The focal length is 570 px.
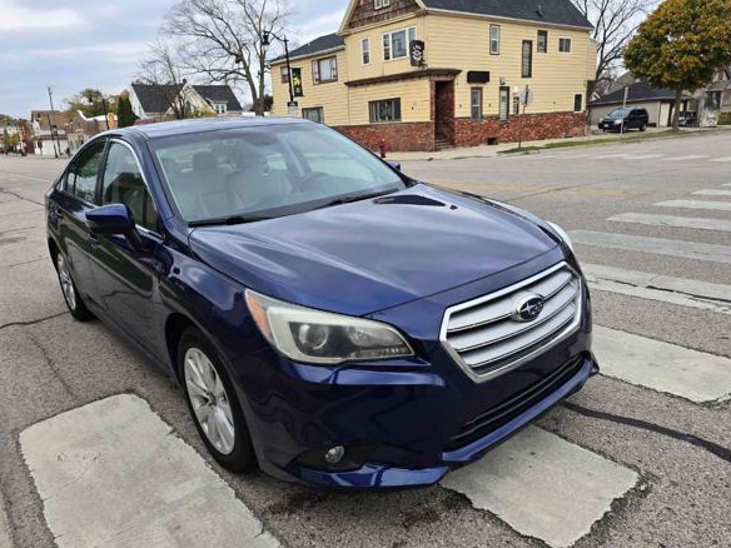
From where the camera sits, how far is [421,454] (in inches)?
86.1

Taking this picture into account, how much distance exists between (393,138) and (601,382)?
30.2 meters

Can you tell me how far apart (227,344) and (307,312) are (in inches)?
16.9

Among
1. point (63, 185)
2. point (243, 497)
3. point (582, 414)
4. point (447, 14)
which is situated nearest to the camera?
point (243, 497)

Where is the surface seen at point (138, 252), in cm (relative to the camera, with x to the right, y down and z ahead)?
(-127, -12, 317)

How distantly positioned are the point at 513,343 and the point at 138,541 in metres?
1.78

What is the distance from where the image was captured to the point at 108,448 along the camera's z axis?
314cm

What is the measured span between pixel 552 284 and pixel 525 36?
35338 mm

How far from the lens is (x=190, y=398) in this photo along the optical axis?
2958mm

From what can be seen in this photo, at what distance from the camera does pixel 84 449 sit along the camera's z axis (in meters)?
3.16

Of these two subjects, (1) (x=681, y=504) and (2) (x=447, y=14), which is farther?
(2) (x=447, y=14)

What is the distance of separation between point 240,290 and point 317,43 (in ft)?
134

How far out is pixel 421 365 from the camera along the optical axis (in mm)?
2119

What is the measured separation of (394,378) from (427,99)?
29.5 meters

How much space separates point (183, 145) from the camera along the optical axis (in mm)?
3499

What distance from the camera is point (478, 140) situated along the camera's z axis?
105ft

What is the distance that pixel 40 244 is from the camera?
9.46m

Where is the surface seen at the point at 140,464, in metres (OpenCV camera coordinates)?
(-1.17, 0.99, 2.96)

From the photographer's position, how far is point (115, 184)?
3.76 metres

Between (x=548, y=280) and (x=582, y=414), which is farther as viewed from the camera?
(x=582, y=414)

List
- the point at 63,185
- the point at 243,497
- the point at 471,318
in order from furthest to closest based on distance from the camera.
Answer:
1. the point at 63,185
2. the point at 243,497
3. the point at 471,318

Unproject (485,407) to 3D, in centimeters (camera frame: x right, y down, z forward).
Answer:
(47, 52, 226)

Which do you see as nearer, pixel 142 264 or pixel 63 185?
pixel 142 264
